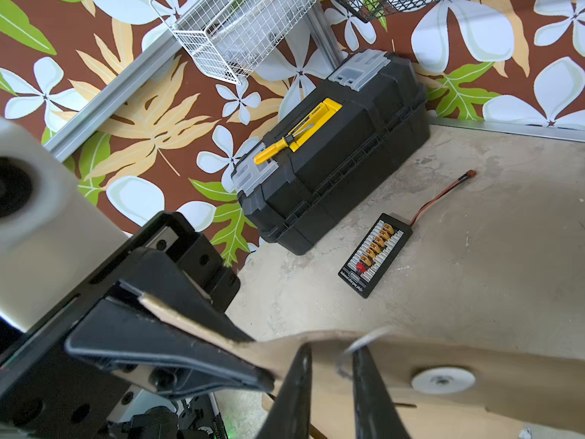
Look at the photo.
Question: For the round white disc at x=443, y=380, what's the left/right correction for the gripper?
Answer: 4.6 centimetres to the right.

